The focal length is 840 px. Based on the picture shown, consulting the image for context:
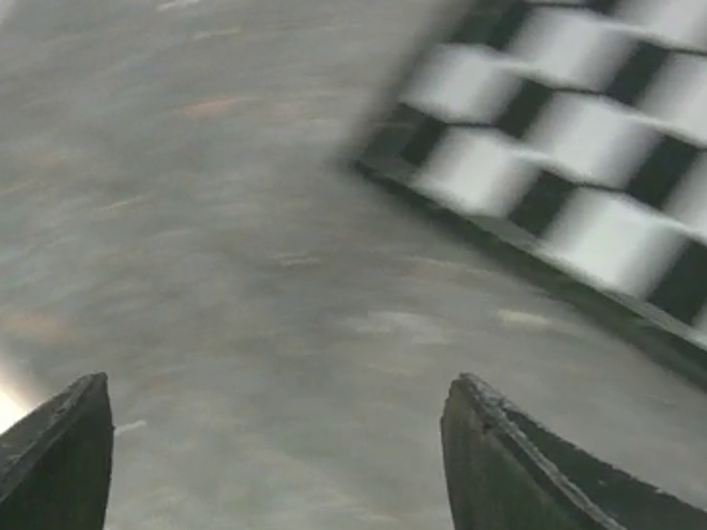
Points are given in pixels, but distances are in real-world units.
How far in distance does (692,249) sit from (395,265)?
0.450ft

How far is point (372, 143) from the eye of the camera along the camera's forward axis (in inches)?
16.70

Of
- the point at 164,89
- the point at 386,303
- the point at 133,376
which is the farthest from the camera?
the point at 164,89

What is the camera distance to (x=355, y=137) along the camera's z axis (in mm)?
431

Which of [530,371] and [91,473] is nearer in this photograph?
[91,473]

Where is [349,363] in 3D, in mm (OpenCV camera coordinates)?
(-3, 48, 408)

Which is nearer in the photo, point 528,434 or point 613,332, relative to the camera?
point 528,434

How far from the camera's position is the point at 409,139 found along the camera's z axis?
0.415 metres

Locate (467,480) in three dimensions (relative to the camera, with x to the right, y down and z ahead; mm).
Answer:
(17, 34, 130)

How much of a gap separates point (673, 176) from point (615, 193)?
0.023 meters

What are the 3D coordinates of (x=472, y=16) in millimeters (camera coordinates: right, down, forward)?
(59, -124, 426)

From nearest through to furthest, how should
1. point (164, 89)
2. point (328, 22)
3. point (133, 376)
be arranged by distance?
point (133, 376)
point (328, 22)
point (164, 89)

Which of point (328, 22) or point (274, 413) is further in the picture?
point (328, 22)

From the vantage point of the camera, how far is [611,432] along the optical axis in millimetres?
346

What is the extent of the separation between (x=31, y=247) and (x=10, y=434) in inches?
18.30

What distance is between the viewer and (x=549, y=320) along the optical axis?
374 mm

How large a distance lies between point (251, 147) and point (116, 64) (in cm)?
14.9

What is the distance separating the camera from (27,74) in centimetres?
61.0

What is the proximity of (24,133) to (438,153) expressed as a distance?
13.09 inches

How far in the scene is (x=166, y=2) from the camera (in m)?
0.566

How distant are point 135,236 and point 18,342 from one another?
4.11 inches

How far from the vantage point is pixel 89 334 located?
1.598 ft

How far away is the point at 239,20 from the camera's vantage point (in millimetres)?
528
